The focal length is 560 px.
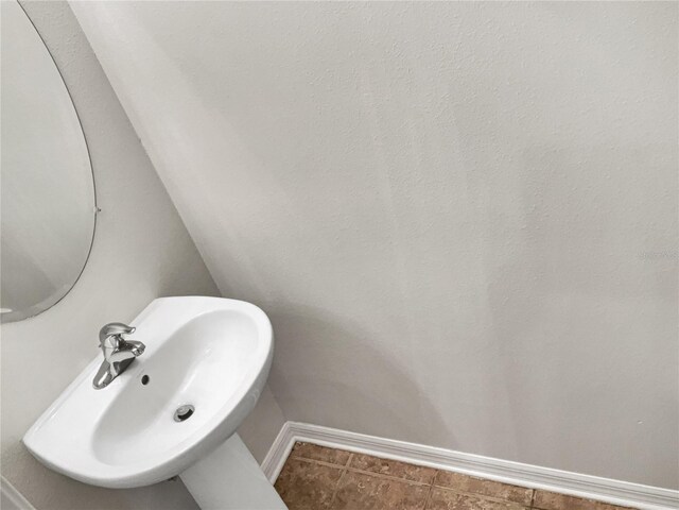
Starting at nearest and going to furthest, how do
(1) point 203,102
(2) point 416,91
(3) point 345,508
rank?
1. (2) point 416,91
2. (1) point 203,102
3. (3) point 345,508

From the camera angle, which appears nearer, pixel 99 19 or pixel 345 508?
pixel 99 19

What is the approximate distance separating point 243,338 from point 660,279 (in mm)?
938

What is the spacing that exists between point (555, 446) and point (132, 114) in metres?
1.42

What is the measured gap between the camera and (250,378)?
3.87ft

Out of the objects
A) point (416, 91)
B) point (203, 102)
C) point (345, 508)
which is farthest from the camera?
point (345, 508)

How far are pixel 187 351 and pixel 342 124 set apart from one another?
690 mm

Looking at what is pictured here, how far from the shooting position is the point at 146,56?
1244 millimetres

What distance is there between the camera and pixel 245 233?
148 centimetres

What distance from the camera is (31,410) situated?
1178 millimetres

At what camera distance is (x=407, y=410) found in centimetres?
169

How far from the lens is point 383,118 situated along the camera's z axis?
3.68ft

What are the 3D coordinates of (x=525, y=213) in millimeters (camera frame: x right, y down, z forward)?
(380, -86, 1138)

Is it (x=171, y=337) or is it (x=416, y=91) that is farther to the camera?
(x=171, y=337)

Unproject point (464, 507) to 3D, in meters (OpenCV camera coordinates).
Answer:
(0.37, 0.75, 1.65)

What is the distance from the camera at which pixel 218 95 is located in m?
1.23

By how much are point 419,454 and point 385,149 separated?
3.53 ft

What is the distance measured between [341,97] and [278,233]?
0.43 m

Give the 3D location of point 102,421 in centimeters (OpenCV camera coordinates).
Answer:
(-50, 35, 118)

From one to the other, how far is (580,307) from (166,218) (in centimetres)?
106

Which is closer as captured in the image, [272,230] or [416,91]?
[416,91]

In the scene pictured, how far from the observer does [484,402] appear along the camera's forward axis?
153 centimetres

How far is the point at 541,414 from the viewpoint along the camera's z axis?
58.1 inches
